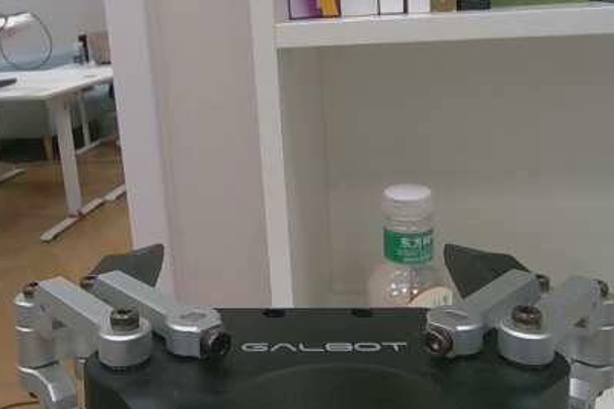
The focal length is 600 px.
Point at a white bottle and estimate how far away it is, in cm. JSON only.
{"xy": [413, 276], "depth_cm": 48.6}
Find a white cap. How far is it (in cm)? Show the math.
Location: (405, 200)
Edges: (384, 202), (433, 202)
Apparent size = 433 - 384 = 49 px
Actual size: about 3.9 cm
Depth = focal length * actual size / apparent size = 600 * 3.9 / 49 = 47.8 cm
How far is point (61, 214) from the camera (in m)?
3.27
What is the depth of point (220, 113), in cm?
73.6
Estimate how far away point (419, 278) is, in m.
0.48
